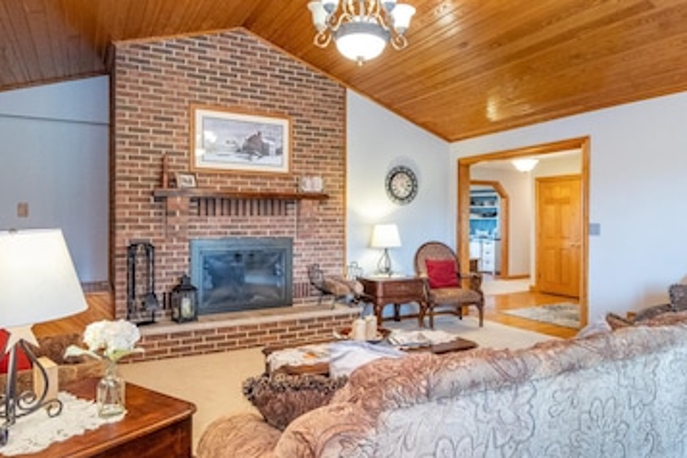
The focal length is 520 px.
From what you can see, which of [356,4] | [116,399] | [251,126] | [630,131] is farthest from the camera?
[251,126]

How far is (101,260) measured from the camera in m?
5.84

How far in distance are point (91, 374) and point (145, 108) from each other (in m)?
3.17

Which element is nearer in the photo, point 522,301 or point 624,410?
point 624,410

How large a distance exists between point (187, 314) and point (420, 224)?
3.05 metres

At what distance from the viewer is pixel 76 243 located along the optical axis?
225 inches

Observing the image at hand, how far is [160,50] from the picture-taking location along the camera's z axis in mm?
4999

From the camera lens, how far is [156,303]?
492cm

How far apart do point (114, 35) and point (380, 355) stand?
374 centimetres

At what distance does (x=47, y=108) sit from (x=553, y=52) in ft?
16.2

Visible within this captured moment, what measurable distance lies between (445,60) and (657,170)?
2.11 metres

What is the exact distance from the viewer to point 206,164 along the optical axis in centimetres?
523

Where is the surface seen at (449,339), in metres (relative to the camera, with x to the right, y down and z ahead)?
(0.72, 0.74, 3.39)

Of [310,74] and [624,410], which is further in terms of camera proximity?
[310,74]

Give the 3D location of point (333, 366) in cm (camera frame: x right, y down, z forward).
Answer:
(-4, 70, 265)

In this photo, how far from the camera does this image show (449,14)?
3.93m

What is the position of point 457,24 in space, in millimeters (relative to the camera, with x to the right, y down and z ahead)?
(920, -1633, 4037)

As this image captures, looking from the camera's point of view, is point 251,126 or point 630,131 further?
point 251,126

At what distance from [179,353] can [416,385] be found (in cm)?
397

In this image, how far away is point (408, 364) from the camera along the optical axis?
4.00 feet

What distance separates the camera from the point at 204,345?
4.80 meters

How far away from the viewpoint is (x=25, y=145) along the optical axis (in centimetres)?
554

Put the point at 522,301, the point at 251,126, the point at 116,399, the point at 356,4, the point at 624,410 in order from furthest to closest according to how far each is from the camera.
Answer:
the point at 522,301
the point at 251,126
the point at 356,4
the point at 116,399
the point at 624,410
